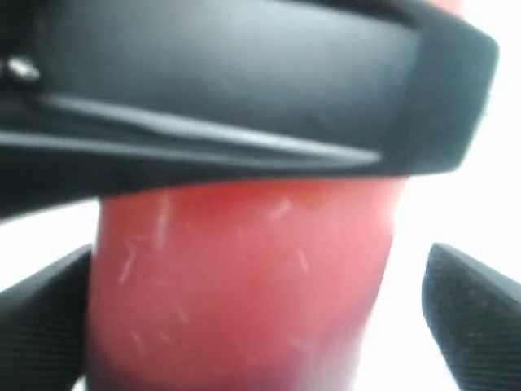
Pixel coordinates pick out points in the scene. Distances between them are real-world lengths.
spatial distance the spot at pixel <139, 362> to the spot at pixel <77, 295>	0.02 meters
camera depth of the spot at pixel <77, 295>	0.08 meters
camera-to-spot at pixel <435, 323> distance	0.08 meters
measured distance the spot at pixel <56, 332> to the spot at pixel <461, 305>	0.08 meters
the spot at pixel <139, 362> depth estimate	0.08 meters
